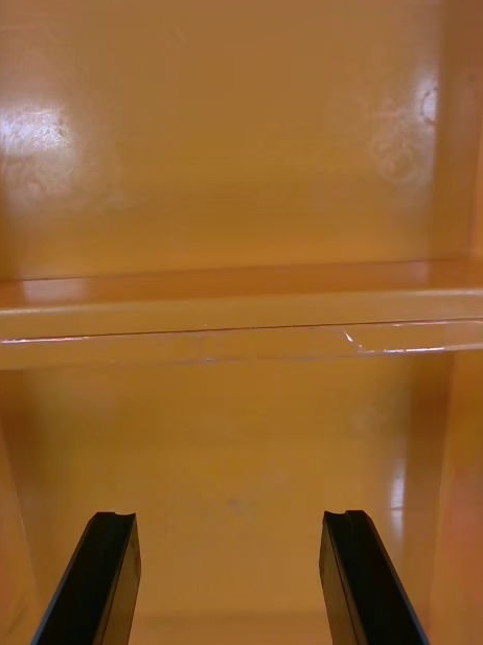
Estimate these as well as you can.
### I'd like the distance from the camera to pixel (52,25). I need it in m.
Approximately 0.217 m.

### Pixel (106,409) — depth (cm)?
27.4 cm or so.

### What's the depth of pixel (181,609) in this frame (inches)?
Depth: 12.5 in.

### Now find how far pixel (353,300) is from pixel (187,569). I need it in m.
Looks like 0.245 m.

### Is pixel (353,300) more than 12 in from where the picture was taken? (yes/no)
no

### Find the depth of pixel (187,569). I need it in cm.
That's 30.7 cm.

